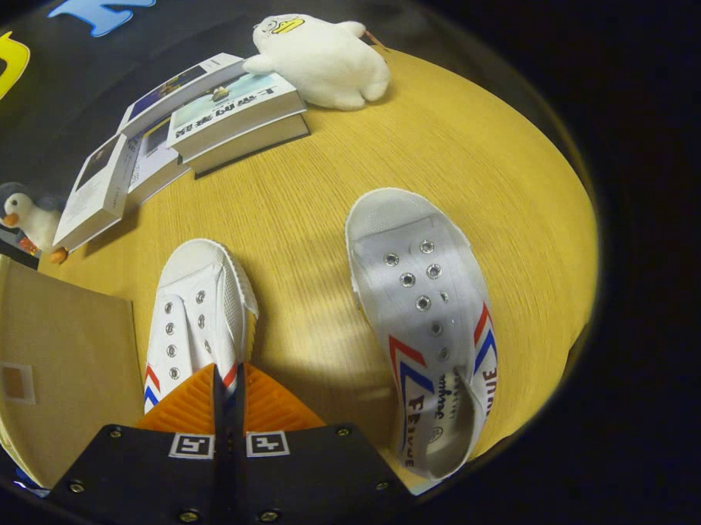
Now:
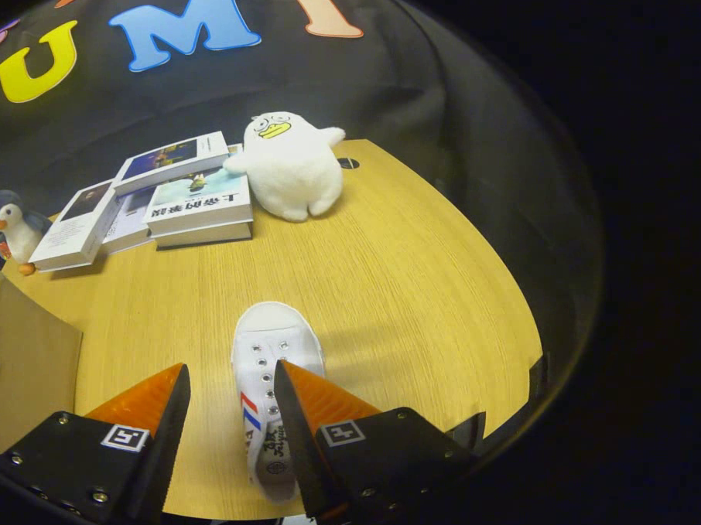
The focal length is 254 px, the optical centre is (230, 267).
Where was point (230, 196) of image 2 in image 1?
[267, 90]
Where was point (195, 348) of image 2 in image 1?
[287, 283]
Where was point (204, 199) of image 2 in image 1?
[236, 101]
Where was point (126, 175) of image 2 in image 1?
[132, 115]
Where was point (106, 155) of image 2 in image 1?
[104, 116]
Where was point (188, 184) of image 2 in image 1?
[208, 98]
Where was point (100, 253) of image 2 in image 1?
[129, 206]
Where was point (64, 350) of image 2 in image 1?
[113, 329]
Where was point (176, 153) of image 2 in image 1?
[182, 81]
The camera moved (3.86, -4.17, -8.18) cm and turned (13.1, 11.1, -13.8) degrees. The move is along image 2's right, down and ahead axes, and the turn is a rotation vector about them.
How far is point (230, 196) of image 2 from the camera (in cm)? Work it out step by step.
In image 1: (267, 90)
Lens distortion: too large to triangulate
Estimated depth ~ 33.8 cm
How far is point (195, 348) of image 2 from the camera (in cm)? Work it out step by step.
In image 1: (287, 283)
Lens distortion: too large to triangulate
Estimated depth ~ 27.5 cm
